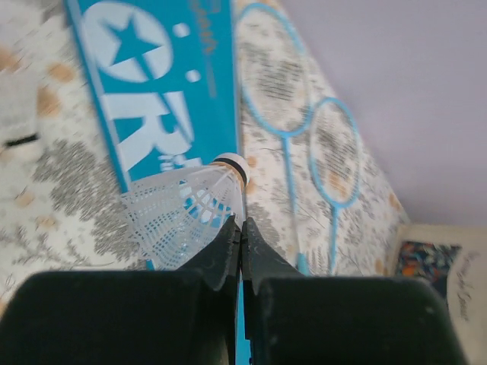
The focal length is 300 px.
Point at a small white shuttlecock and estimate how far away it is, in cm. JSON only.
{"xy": [19, 128], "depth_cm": 25.8}
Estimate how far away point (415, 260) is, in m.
0.71
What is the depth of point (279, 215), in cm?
50.0
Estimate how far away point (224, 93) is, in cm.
42.6
